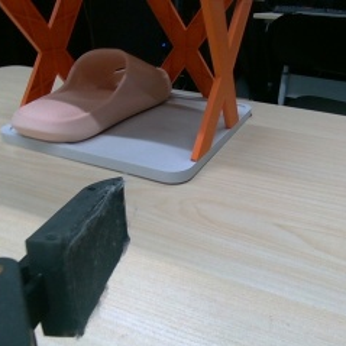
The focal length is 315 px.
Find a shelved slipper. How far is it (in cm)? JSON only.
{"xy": [89, 94], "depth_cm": 38.4}
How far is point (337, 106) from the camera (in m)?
1.235
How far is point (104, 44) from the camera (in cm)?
171.8
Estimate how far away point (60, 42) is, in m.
0.395
